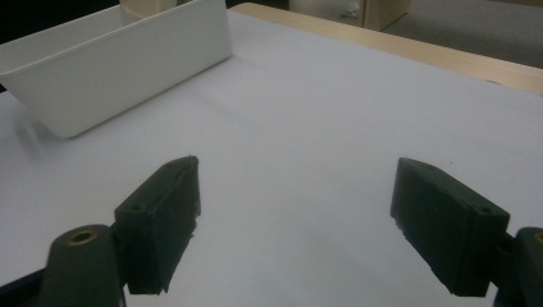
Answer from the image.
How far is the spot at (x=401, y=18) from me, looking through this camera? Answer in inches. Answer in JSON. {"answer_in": 79.1}
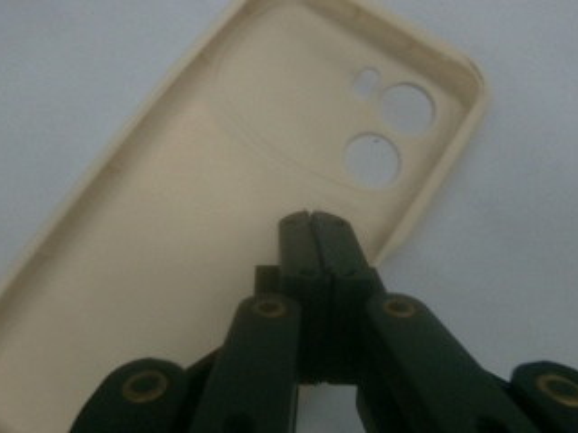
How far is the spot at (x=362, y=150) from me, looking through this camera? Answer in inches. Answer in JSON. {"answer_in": 4.9}
